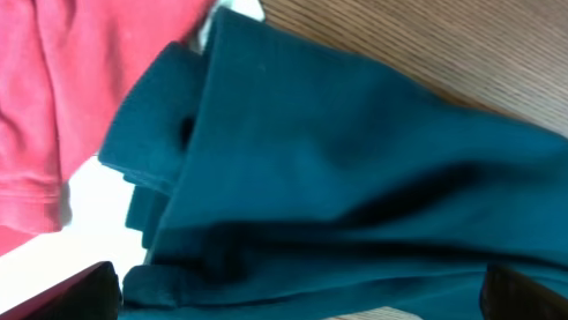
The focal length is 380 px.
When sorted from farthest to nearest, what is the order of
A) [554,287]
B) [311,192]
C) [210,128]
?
[554,287] > [311,192] > [210,128]

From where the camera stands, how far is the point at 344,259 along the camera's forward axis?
189mm

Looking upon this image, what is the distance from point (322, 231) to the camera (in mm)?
187

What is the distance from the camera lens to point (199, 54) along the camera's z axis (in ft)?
0.47

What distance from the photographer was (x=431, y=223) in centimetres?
19.1

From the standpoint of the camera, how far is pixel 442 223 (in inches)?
7.56

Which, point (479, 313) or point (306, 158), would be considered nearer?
point (306, 158)

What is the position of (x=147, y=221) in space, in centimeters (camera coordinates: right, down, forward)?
(-6.8, 3.1, 19.3)

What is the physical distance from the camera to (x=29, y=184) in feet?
0.56

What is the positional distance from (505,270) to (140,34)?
149 millimetres

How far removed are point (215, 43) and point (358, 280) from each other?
13.4cm

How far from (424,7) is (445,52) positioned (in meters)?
0.03

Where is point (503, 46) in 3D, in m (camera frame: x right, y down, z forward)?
(0.111, -0.057, 0.181)

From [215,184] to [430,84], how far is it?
4.59 inches

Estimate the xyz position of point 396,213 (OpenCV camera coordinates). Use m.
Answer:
(0.058, 0.027, 0.190)

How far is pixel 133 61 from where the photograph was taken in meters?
0.16

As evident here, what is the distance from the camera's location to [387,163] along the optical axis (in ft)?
0.58

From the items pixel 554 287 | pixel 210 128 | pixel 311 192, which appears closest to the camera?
pixel 210 128

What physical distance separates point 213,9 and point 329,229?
0.11 metres

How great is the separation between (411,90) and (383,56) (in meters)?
0.02

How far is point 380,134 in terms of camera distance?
0.17 meters

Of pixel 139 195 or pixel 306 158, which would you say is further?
pixel 139 195

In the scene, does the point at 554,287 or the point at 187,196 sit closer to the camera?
the point at 187,196
